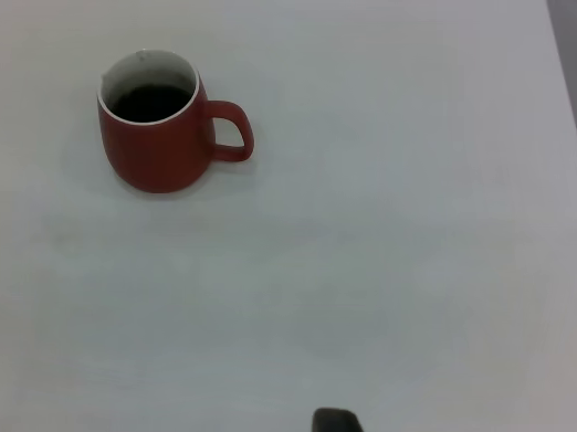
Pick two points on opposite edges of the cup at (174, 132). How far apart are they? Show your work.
True size ~ 11.1 cm
Edges: (138, 52), (196, 180)
Apparent size = sqrt((196 - 138)**2 + (180 - 52)**2) = 141 px
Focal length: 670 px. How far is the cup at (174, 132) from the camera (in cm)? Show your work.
Depth = focal length * true size / apparent size = 670 * 11.1 / 141 = 52.7 cm
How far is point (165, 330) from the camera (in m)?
0.51
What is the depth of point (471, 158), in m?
0.58
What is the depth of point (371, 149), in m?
0.59
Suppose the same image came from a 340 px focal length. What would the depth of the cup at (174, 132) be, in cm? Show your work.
Depth = focal length * true size / apparent size = 340 * 11.1 / 141 = 26.8 cm
